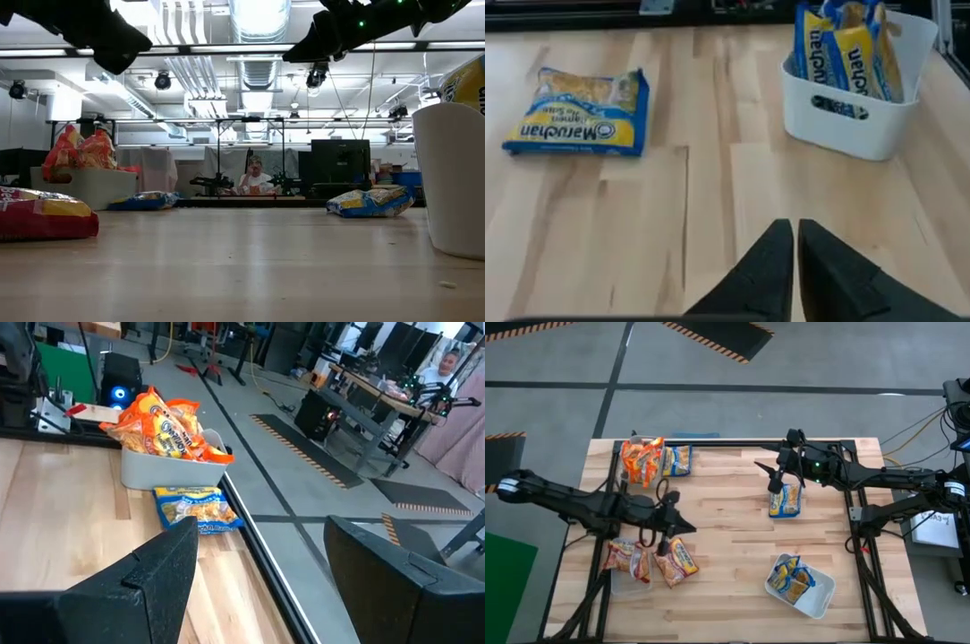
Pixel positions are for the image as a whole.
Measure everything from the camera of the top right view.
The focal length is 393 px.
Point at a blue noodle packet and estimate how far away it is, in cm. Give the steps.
Location: (577, 113)
Opposite edges: (527, 110), (647, 113)
Size in pixels = √((647 − 527)² + (113 − 110)²) = 120 px
Real size ≈ 12.1 cm
Distance from the camera = focal length × real size ÷ size in pixels = 393 × 12.1 ÷ 120 = 39.6 cm
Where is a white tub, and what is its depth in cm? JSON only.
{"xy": [860, 99], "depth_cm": 36.2}
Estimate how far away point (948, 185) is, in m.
0.39
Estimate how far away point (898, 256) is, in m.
0.33
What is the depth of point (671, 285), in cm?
30.8
